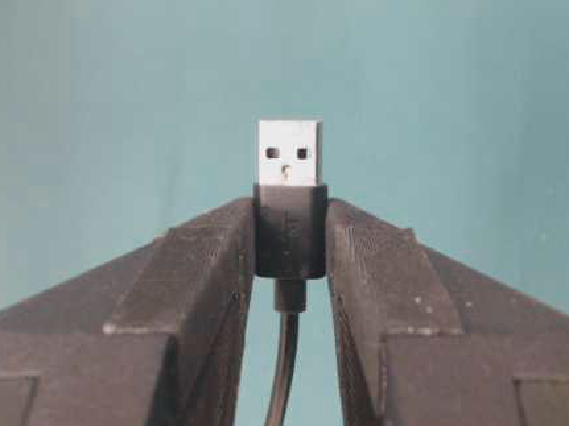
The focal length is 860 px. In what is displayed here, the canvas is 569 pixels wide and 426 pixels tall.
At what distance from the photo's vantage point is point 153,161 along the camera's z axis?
0.839 feet

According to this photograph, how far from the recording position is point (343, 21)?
25.2cm

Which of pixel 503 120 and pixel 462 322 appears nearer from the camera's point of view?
pixel 462 322

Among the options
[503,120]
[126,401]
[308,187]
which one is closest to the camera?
[126,401]

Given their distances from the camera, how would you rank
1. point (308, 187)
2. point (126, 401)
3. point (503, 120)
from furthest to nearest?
point (503, 120) → point (308, 187) → point (126, 401)

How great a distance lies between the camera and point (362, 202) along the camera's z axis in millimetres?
252

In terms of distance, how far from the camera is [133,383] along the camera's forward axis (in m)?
0.073

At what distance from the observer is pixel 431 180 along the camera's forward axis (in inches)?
9.85

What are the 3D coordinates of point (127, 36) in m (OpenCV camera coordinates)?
(-0.047, -0.053, 0.257)

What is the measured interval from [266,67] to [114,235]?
0.067m

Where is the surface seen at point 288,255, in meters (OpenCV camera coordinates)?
(0.001, 0.008, 0.156)

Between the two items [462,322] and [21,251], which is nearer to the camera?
[462,322]

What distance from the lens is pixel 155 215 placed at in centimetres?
25.6

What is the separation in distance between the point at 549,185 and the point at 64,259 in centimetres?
14.5

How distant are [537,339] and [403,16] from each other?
18.4 centimetres

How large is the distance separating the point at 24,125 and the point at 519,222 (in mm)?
150

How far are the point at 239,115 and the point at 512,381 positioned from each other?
7.41 inches

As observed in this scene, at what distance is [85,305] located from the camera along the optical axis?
0.089 meters

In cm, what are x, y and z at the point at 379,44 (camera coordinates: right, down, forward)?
(2.8, -4.9, 25.1)

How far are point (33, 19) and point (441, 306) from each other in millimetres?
205

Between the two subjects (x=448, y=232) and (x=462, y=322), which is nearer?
(x=462, y=322)

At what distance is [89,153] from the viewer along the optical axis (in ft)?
0.845

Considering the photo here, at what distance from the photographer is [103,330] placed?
81 millimetres
